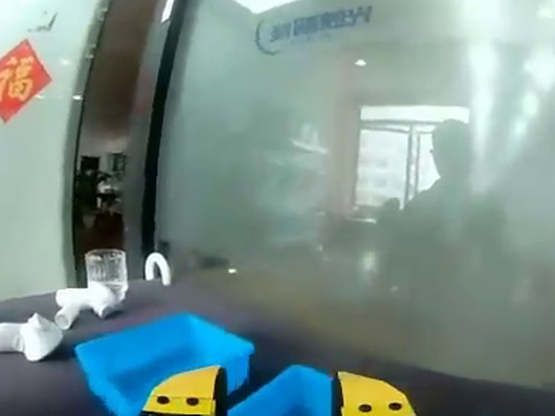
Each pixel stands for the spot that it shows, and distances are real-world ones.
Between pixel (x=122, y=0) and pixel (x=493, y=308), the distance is 181 cm.
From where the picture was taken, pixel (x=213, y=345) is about 32 cm away.
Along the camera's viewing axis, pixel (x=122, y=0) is 112 cm out.
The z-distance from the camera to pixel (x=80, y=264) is 133 cm.
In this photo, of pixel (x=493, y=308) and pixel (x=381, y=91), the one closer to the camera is pixel (x=493, y=308).
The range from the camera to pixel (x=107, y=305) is 41 cm.
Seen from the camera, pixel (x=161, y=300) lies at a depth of 52 cm.
